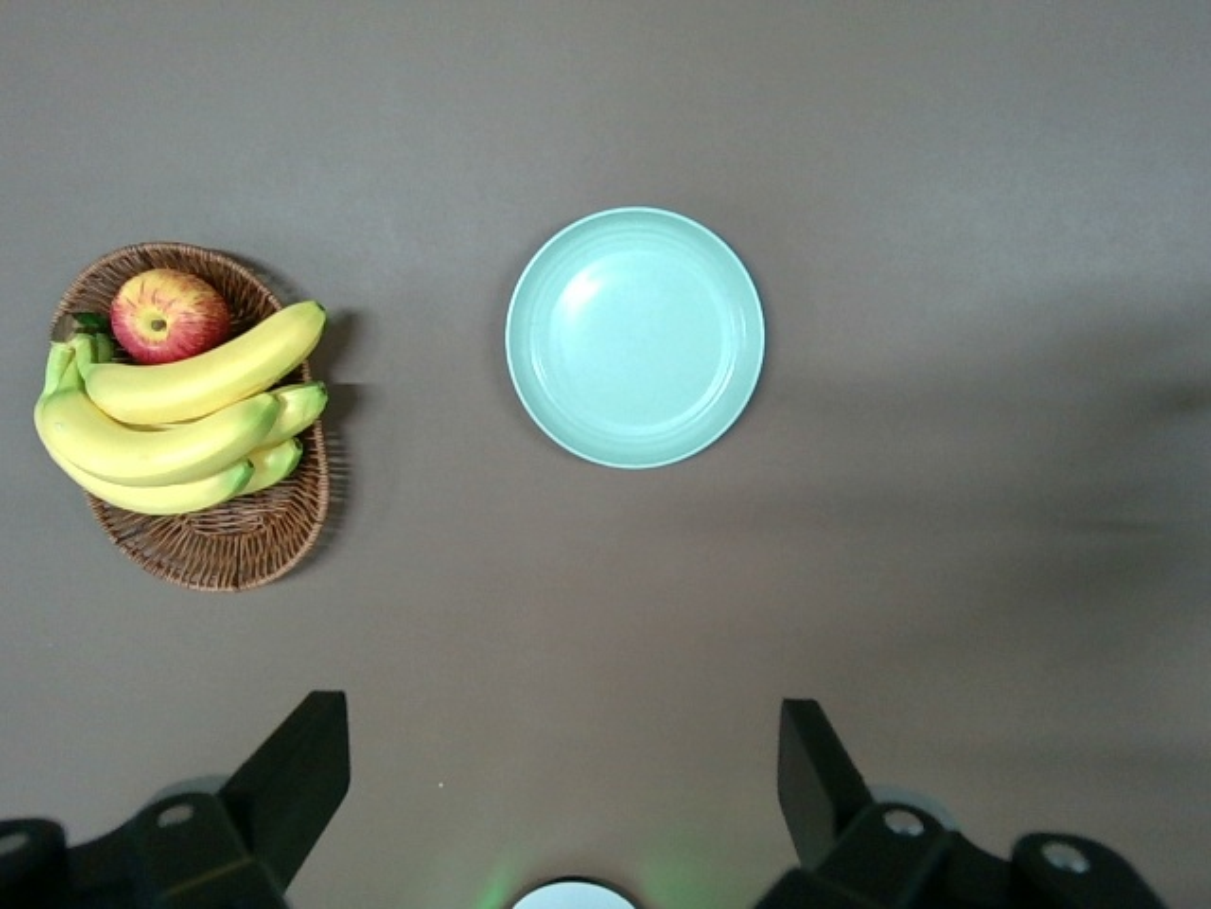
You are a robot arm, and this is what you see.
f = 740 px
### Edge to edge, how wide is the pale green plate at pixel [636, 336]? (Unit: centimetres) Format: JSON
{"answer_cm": 20.0}

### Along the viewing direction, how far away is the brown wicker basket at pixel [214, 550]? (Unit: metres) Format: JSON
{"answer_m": 0.619}

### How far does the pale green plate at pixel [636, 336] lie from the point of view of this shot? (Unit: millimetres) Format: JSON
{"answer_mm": 579}

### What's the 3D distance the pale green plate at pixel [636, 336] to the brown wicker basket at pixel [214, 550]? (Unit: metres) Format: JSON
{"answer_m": 0.399}

